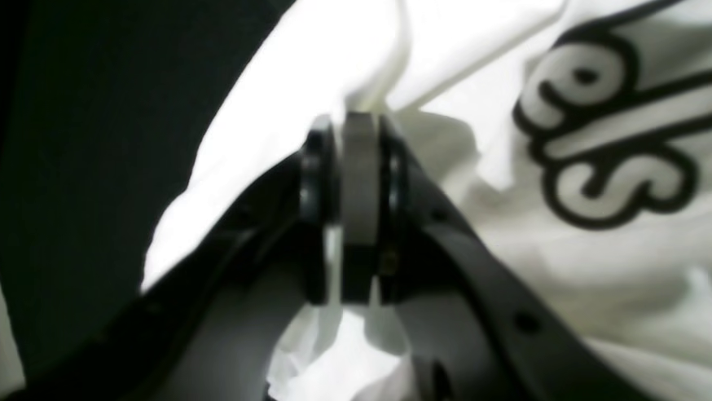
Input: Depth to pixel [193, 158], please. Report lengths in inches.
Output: About 8.5 in
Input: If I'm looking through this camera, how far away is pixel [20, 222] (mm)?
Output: About 443 mm
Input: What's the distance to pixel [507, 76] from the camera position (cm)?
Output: About 11.8 cm
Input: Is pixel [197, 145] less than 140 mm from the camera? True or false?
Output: False
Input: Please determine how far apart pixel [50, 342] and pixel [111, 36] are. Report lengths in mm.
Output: About 290 mm
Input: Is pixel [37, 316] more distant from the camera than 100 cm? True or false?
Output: False
